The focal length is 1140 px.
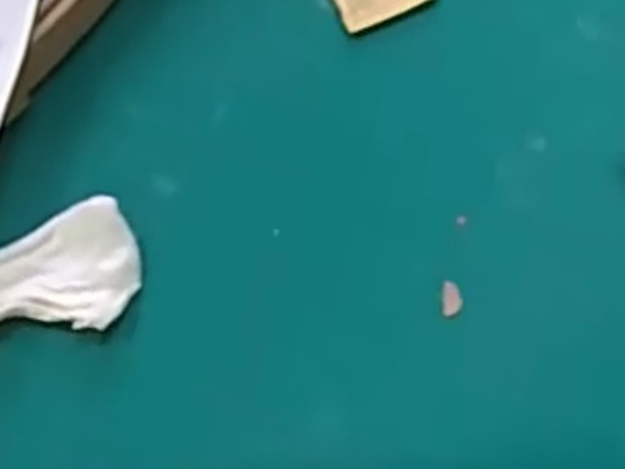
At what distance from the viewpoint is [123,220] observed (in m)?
0.370

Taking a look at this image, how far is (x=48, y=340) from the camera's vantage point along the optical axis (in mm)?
365

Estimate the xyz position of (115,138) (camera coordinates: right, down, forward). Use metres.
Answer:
(-0.067, -0.033, 0.390)

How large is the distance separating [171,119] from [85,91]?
0.107 feet

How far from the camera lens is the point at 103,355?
0.365m

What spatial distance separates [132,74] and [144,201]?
0.049 metres

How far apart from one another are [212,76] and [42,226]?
0.078m

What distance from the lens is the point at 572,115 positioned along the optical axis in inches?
15.08

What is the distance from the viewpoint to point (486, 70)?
0.391 meters

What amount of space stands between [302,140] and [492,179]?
0.216 ft

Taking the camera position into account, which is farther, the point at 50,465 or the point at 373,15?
the point at 373,15

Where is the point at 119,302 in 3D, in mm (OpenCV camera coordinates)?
(-61, 21, 365)

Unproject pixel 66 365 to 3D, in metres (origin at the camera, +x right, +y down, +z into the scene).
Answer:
(-0.076, 0.041, 0.363)

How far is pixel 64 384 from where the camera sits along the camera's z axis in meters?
0.361

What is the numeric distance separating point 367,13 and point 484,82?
4.9 cm

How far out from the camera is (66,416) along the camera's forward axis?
0.359 metres

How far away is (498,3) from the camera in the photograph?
400 millimetres

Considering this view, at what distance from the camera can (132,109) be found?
1.291 feet

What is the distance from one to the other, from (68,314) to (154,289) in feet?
0.092

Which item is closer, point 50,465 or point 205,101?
point 50,465
